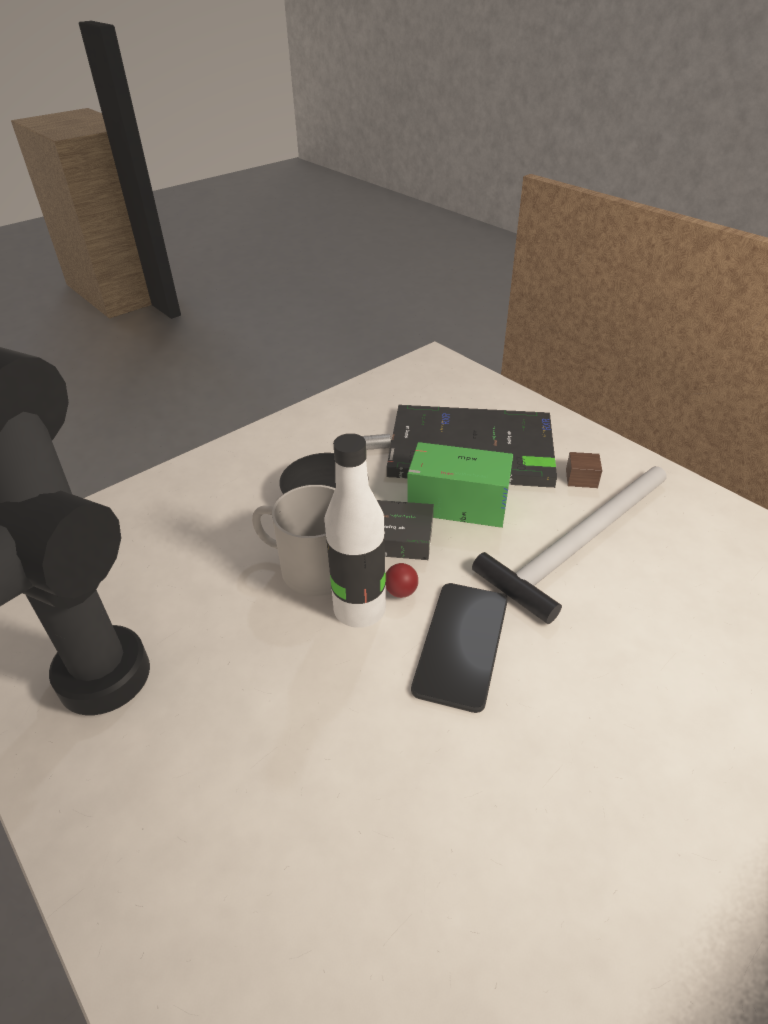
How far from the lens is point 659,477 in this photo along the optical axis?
901 millimetres

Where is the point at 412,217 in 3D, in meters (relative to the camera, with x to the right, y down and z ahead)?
(0.181, -1.875, 4.275)

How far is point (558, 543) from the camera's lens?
0.805 metres

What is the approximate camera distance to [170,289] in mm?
3173

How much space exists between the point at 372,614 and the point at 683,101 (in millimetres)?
3281

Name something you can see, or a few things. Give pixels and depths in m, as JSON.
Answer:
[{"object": "book", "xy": [479, 434], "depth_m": 0.987}, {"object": "block", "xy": [583, 470], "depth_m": 0.902}]

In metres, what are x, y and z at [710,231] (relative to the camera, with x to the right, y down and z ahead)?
(0.481, -0.414, 0.990)

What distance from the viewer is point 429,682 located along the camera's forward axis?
0.683 meters

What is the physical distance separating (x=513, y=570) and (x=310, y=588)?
24.4 cm

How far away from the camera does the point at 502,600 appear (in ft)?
2.501

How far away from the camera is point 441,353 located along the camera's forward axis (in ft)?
3.957

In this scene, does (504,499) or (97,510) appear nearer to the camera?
(97,510)

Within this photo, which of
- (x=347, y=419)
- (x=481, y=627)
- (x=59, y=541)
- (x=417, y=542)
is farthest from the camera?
(x=347, y=419)

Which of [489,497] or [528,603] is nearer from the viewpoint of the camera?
[528,603]

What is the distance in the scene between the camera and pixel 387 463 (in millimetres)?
939

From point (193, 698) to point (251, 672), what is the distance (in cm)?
6.3

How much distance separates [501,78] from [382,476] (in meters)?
3.615

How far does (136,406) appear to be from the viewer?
8.781ft
